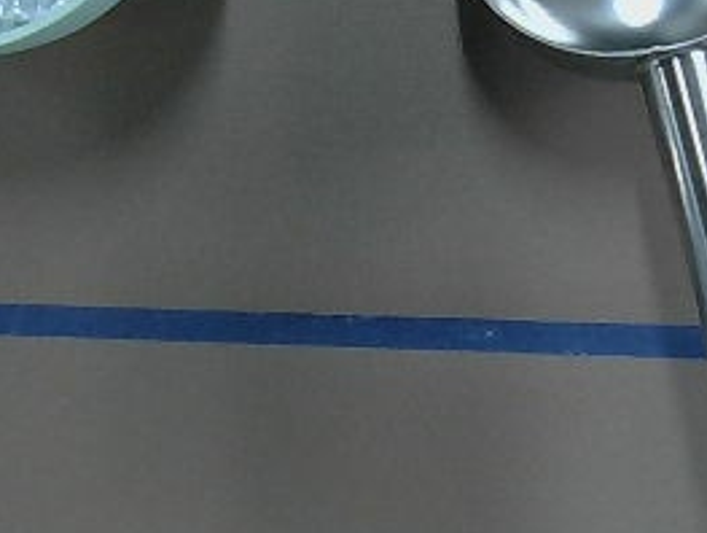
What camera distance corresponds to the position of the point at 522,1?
337mm

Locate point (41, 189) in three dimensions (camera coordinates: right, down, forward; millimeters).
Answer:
(-97, -24, 401)

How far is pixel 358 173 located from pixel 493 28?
0.060 m

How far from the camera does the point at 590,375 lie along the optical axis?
36.6 cm

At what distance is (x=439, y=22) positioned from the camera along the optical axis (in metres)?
0.380

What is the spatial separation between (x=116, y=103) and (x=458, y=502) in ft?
0.533

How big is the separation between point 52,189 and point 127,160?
2.6 centimetres

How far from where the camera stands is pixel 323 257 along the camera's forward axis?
383 millimetres

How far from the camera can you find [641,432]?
362 millimetres

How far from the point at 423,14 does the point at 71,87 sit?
0.370 ft

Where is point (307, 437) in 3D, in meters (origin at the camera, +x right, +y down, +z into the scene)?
(-0.014, 0.052, 0.380)

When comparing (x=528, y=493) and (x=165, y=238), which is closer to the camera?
(x=528, y=493)

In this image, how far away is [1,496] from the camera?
0.397 metres

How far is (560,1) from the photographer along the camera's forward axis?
13.40 inches

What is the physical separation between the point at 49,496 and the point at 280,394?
3.14 inches

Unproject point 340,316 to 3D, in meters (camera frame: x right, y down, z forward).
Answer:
(-0.004, 0.015, 0.381)

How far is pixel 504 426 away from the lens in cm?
36.9

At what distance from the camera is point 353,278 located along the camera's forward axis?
1.249ft

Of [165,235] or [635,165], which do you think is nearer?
[635,165]

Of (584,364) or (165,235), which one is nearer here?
(584,364)

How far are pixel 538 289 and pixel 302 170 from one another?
0.266 ft
